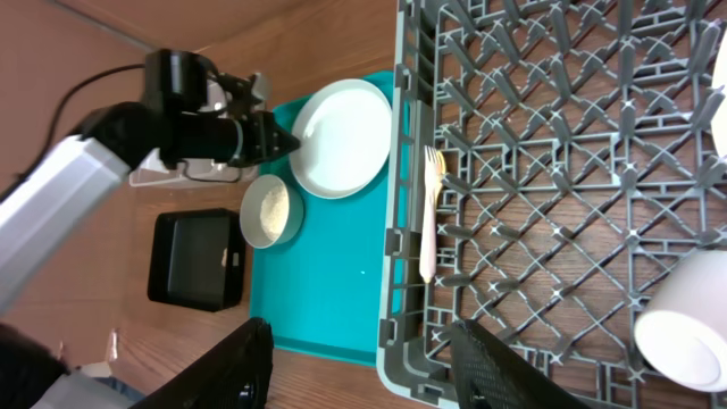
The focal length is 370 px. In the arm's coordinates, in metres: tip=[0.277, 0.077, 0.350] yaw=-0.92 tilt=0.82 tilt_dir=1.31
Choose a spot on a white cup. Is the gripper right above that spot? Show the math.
White cup: at (679, 328)
Spot straight below the gripper: (546, 288)
Offset right in the image ≈ 0.092 m
Offset up in the image ≈ -0.020 m
Image right, in the arm's axes = (cos(yaw), sin(yaw)) = (cos(-0.92), sin(-0.92)) = (0.606, -0.796)
Image up, in the arm's axes = (-sin(yaw), cos(yaw)) = (0.796, 0.606)
Move = offset right × image right + offset up × image up = 0.092 × (0.606, -0.796) + (-0.020) × (0.796, 0.606) = (0.040, -0.085) m
New position = tip + move = (0.277, 0.077) + (0.040, -0.085) = (0.317, -0.008) m
Distance to move = √(0.040² + (-0.085)²) = 0.094 m
Lined up (within 0.02 m)? 0.094 ≥ 0.02, so no
